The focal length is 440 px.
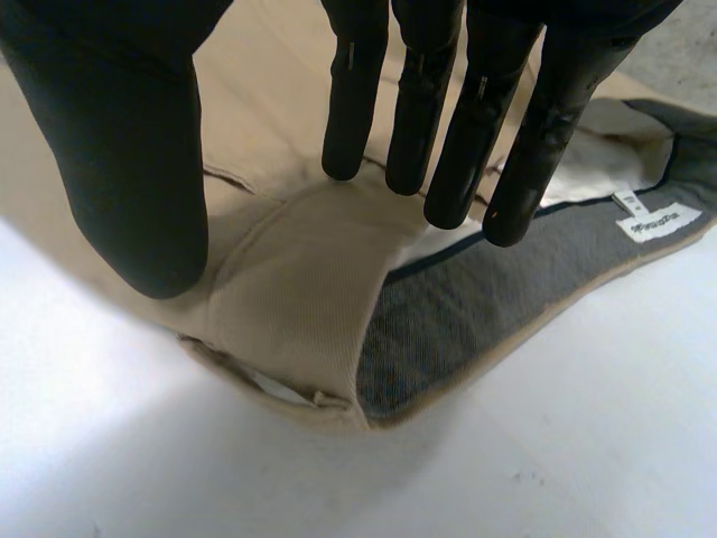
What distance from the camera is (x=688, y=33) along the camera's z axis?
48.3 cm

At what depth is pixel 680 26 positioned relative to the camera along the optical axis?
48.6 cm

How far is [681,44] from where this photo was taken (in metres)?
0.49

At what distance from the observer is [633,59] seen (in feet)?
1.72
